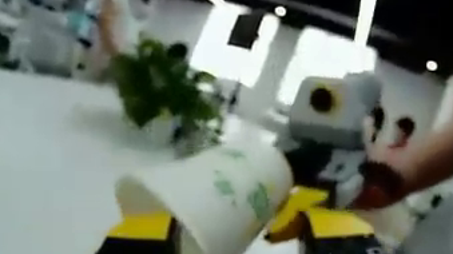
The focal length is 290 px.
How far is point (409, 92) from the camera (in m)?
4.673
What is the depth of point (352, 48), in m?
5.105
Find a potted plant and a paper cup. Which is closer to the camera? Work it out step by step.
Potted plant: at (166, 99), depth ≈ 79.6 cm
Paper cup: at (222, 193), depth ≈ 12.2 cm
Compare the depths: 12.2 < 79.6
Closer to the camera: paper cup
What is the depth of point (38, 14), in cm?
202.7
